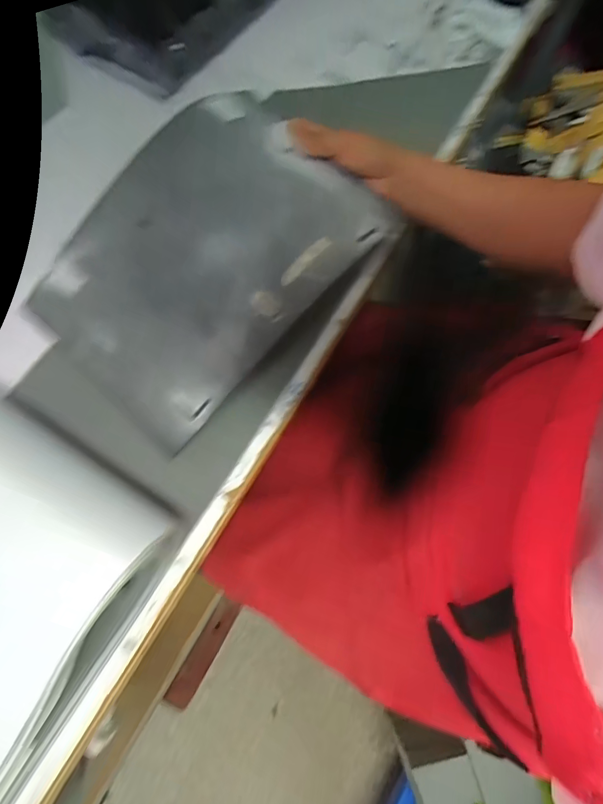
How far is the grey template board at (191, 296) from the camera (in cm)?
36.4
